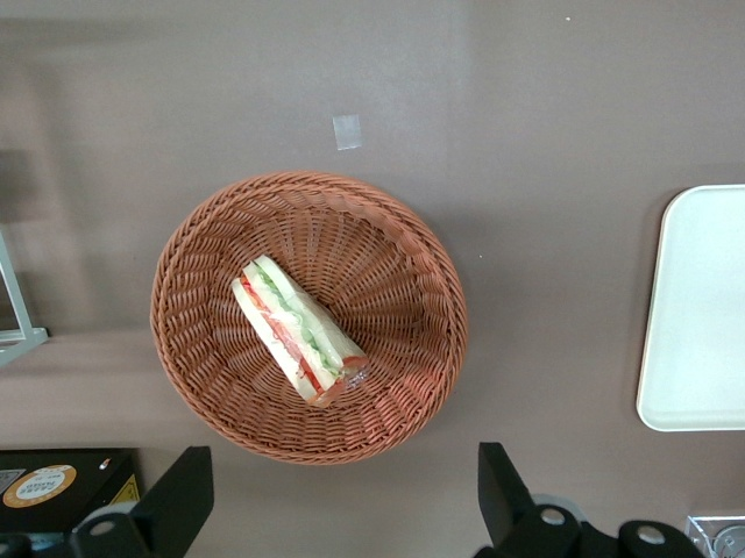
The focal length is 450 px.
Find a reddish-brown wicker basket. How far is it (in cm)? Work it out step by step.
Position in the image: (396, 255)
Endpoints: (150, 318), (466, 318)
Span in pixels = 466 − 150 = 316 px
Real span ≈ 29.5 cm
Depth = focal length × real span / span in pixels = 450 × 29.5 / 316 = 42.0 cm
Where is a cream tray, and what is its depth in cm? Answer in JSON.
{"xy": [699, 314], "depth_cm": 46.1}
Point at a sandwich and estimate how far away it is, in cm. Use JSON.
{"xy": [299, 330], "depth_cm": 37.6}
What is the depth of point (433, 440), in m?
0.52
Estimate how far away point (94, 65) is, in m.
0.42
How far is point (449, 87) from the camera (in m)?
0.41
